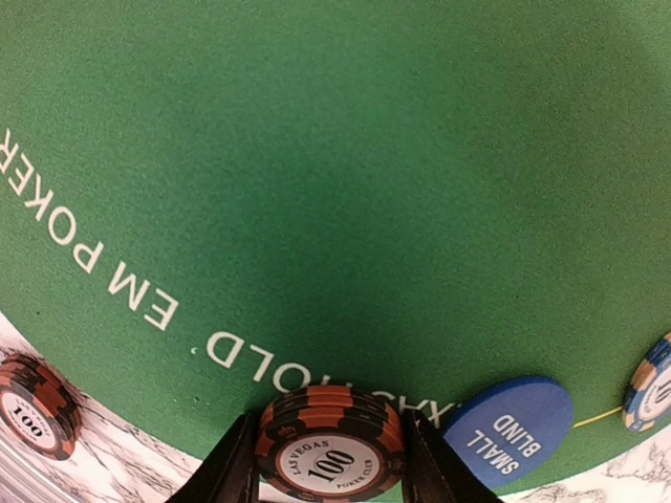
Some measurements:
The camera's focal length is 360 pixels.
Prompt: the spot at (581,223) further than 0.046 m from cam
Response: yes

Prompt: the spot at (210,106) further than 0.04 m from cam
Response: yes

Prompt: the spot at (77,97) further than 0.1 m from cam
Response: no

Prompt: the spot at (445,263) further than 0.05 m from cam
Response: yes

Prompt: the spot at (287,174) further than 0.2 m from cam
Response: no

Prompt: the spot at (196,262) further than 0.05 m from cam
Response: yes

